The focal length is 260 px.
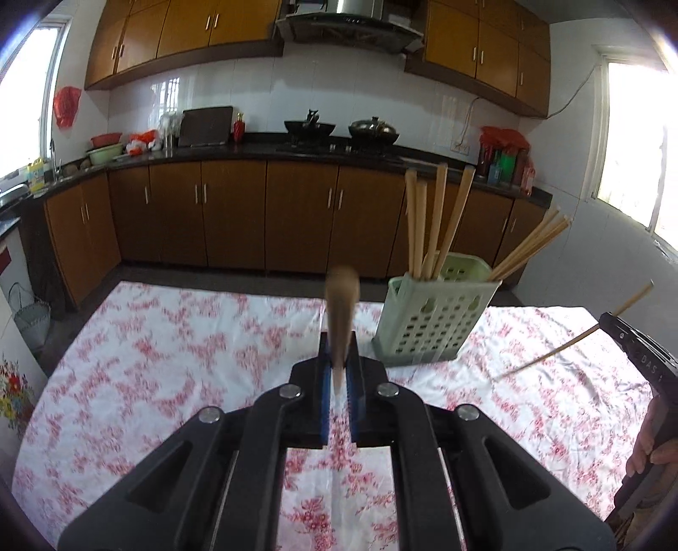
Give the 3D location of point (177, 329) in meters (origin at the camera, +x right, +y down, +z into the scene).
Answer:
(-0.229, 0.076, 0.318)

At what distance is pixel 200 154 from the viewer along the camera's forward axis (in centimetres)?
116.2

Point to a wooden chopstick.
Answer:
(341, 314)

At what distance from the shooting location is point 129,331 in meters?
0.289

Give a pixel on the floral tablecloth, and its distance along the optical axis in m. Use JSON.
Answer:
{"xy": [170, 360], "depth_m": 0.271}

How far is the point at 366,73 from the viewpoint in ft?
4.608

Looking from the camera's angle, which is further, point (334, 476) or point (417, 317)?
point (417, 317)

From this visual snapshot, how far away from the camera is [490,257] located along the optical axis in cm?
157.5

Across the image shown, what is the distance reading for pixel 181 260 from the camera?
1452 mm

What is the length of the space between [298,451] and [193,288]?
1.417m

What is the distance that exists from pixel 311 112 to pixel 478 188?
3.483 ft

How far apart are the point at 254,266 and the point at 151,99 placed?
1682 millimetres

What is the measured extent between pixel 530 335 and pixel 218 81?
2179 millimetres

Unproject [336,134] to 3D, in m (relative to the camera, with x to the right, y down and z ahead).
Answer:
(-0.005, -0.995, 1.636)

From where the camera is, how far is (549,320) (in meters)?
0.455

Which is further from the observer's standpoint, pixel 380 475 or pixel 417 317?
pixel 417 317

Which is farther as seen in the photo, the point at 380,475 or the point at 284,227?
the point at 284,227

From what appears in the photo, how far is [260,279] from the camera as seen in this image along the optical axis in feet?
5.049

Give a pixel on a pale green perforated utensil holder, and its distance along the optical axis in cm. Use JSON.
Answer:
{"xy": [437, 314], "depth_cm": 27.9}

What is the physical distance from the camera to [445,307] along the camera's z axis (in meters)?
0.277
